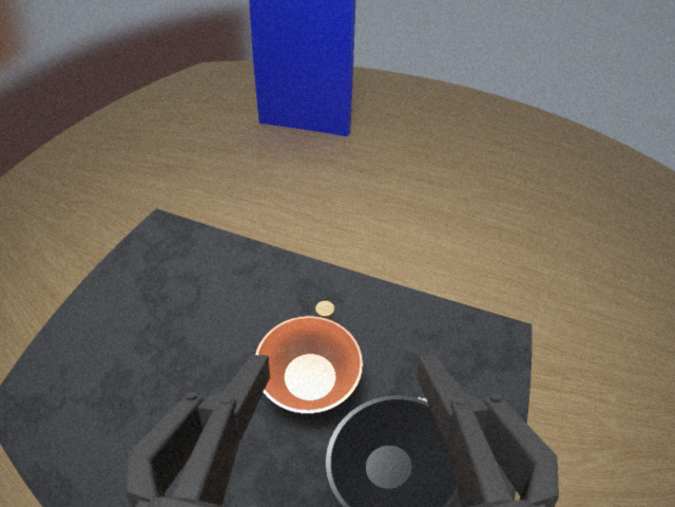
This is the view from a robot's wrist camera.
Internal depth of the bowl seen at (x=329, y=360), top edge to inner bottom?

1.7 inches

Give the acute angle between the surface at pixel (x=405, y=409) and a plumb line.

31 deg

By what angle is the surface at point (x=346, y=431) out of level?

59 deg

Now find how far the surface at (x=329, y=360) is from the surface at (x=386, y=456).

5.3 inches

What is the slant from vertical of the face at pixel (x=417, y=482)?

37 deg

